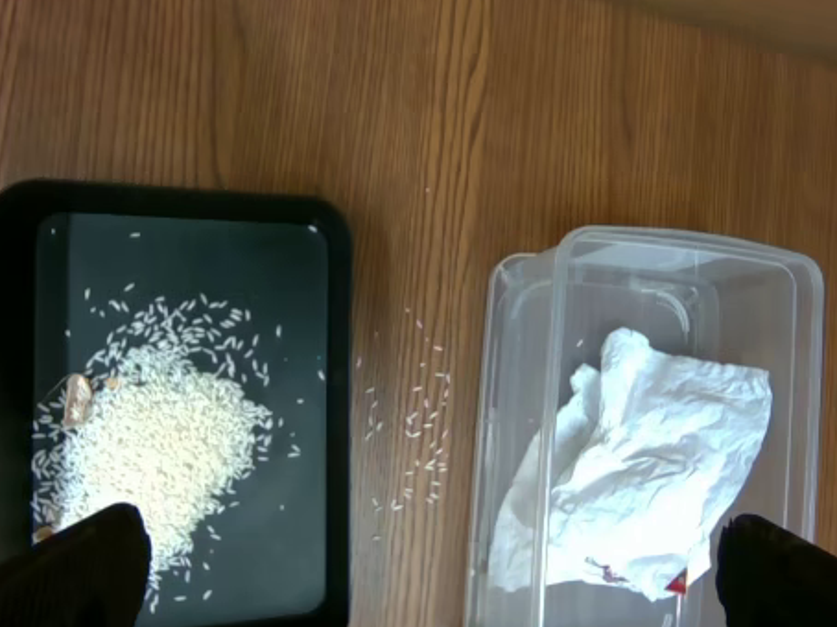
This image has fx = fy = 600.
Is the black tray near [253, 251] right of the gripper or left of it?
Left
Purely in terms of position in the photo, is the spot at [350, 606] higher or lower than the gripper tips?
Lower
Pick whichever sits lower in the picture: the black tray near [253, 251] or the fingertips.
The fingertips
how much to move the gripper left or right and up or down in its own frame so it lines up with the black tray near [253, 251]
0.115 m left; 0.049 m down
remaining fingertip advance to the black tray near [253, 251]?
0.287 m
